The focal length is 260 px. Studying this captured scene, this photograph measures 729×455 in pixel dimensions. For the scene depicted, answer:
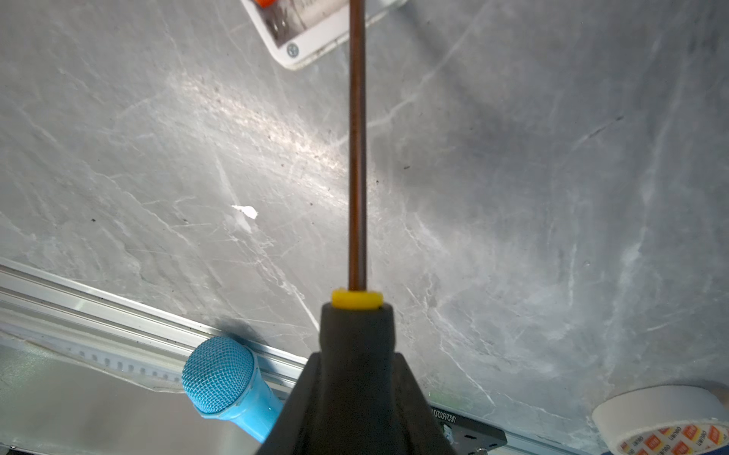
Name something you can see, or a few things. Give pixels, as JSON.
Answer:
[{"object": "black-and-yellow-handled screwdriver", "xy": [357, 197]}]

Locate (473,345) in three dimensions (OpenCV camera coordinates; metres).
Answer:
(0.092, 0.092, 0.201)

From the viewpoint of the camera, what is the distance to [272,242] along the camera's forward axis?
0.503 ft

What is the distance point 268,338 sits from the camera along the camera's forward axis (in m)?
0.211

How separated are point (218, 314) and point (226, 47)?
0.563ft

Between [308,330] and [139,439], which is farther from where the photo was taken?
[139,439]

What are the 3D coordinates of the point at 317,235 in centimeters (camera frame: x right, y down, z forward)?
(-2.2, 0.8, 14.9)

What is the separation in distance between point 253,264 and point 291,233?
37 mm

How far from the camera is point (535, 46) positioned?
3.72 inches

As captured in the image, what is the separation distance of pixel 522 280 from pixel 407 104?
0.126m

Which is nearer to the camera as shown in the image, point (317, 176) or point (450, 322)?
point (317, 176)

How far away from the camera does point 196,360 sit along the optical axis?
189 mm

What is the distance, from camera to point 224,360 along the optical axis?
188 millimetres

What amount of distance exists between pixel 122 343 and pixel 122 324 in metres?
0.032

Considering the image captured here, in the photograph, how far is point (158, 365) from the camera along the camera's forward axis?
249 millimetres

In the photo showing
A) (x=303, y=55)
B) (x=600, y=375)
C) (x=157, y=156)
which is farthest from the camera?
(x=600, y=375)

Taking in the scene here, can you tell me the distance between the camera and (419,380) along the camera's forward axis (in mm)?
236

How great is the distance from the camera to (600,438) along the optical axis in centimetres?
28.5
